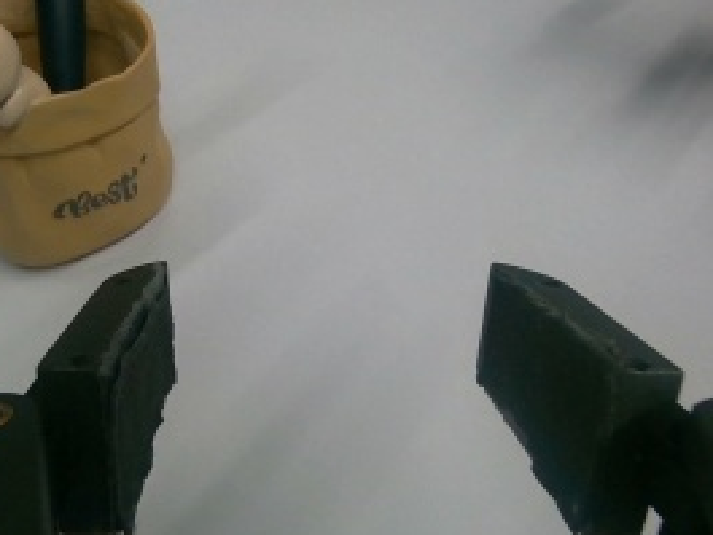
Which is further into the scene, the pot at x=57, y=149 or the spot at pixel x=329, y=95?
The spot at pixel x=329, y=95, I'd say.
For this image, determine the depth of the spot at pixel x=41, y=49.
About 18.8 cm.
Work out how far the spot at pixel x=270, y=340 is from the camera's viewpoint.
22.3 cm, roughly.
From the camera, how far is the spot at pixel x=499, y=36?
I'd estimate 37.5 cm.
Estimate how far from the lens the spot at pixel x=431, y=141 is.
About 30.7 cm from the camera.
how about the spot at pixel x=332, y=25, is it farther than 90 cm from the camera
Nope.
